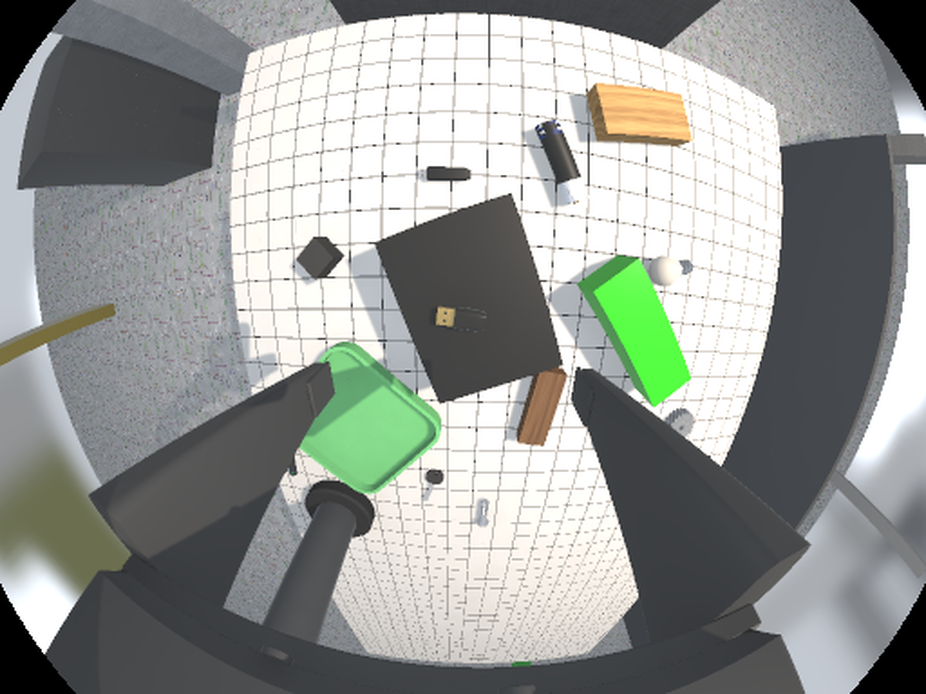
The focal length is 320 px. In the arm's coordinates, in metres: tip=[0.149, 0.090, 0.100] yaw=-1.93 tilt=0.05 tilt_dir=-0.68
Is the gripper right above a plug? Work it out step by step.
Plug: at (462, 318)
Going straight down, the gripper lands at: (458, 327)
Error right in the picture ≈ 0.003 m
Error up in the picture ≈ 0.006 m
Picture right, in the arm's axes = (cos(yaw), sin(yaw)) = (cos(-1.93), sin(-1.93)) = (-0.352, -0.936)
Picture up, in the arm's axes = (-sin(yaw), cos(yaw)) = (0.936, -0.352)
Move = error right × picture right + error up × picture up = 0.003 × (-0.352, -0.936) + 0.006 × (0.936, -0.352) = (0.005, -0.005) m
New position = tip + move = (0.149, 0.090) + (0.005, -0.005) = (0.154, 0.085) m
Distance to move = √(0.005² + (-0.005)²) = 0.007 m
Lined up (within 0.02 m)? 0.007 < 0.02, so yes
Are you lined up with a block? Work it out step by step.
Block: at (541, 407)
Going straight down, the gripper lands at: (458, 327)
Error right in the picture ≈ 0.074 m
Error up in the picture ≈ -0.086 m
Picture right, in the arm's axes = (cos(yaw), sin(yaw)) = (cos(-1.93), sin(-1.93)) = (-0.352, -0.936)
Picture up, in the arm's axes = (-sin(yaw), cos(yaw)) = (0.936, -0.352)
Move = error right × picture right + error up × picture up = 0.074 × (-0.352, -0.936) + (-0.086) × (0.936, -0.352) = (-0.107, -0.039) m
New position = tip + move = (0.149, 0.090) + (-0.107, -0.039) = (0.042, 0.051) m
Distance to move = √((-0.107)² + (-0.039)²) = 0.114 m
Lined up (within 0.02 m)? 0.114 ≥ 0.02, so no
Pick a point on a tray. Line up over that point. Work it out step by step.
Tray: at (369, 422)
Going straight down, the gripper lands at: (458, 327)
Error right in the picture ≈ -0.092 m
Error up in the picture ≈ -0.115 m
Picture right, in the arm's axes = (cos(yaw), sin(yaw)) = (cos(-1.93), sin(-1.93)) = (-0.352, -0.936)
Picture up, in the arm's axes = (-sin(yaw), cos(yaw)) = (0.936, -0.352)
Move = error right × picture right + error up × picture up = -0.092 × (-0.352, -0.936) + (-0.115) × (0.936, -0.352) = (-0.075, 0.127) m
New position = tip + move = (0.149, 0.090) + (-0.075, 0.127) = (0.074, 0.217) m
Distance to move = √((-0.075)² + 0.127²) = 0.147 m
Lined up before moving (within 0.02 m)? 0.147 ≥ 0.02, so no
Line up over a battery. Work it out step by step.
Battery: at (561, 161)
Going straight down, the gripper lands at: (458, 327)
Error right in the picture ≈ 0.079 m
Error up in the picture ≈ 0.125 m
Picture right, in the arm's axes = (cos(yaw), sin(yaw)) = (cos(-1.93), sin(-1.93)) = (-0.352, -0.936)
Picture up, in the arm's axes = (-sin(yaw), cos(yaw)) = (0.936, -0.352)
Move = error right × picture right + error up × picture up = 0.079 × (-0.352, -0.936) + 0.125 × (0.936, -0.352) = (0.089, -0.118) m
New position = tip + move = (0.149, 0.090) + (0.089, -0.118) = (0.238, -0.028) m
Distance to move = √(0.089² + (-0.118)²) = 0.148 m
Lined up before moving (within 0.02 m)? 0.148 ≥ 0.02, so no
